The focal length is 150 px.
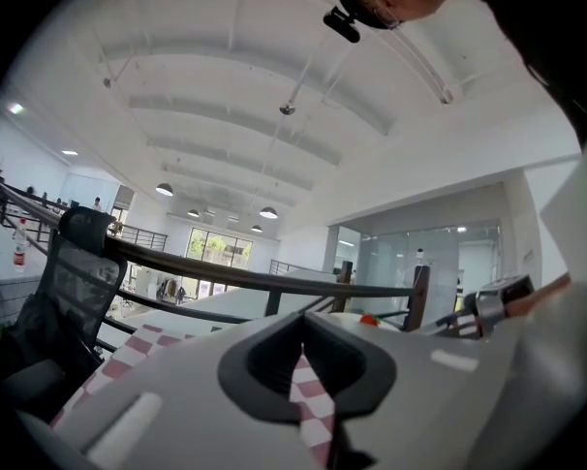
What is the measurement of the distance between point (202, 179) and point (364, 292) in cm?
516.4

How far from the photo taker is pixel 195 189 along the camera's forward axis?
4.73 metres

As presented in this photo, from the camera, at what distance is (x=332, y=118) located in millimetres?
2230

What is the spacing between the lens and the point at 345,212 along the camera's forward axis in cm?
284.6

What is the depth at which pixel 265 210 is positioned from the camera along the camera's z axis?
375.7cm

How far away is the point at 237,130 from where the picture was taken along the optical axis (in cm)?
275.8

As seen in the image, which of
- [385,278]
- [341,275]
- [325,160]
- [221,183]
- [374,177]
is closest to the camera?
[374,177]

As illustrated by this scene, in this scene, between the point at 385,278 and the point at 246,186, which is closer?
the point at 385,278

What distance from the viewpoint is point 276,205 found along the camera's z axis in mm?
5301

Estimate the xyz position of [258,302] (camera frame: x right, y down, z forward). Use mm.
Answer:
(-494, 939, 1885)

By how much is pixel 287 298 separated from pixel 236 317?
5.527ft

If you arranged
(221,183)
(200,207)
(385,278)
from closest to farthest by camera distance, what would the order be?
(385,278) → (221,183) → (200,207)

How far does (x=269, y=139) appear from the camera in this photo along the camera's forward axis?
9.649 feet

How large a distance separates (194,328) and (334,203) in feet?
11.15

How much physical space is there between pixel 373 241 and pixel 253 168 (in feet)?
13.95

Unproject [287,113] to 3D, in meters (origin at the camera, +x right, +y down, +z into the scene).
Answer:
(-0.086, -1.526, 1.550)

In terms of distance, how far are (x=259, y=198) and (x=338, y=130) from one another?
335.9 centimetres

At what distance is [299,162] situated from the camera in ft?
11.52

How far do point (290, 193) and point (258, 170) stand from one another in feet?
4.32

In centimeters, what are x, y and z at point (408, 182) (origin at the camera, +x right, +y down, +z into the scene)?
(153.6, -72.0, 161.0)

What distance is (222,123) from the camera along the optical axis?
257.7 centimetres

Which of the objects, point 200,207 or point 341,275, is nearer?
point 341,275

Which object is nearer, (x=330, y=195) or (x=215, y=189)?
(x=330, y=195)
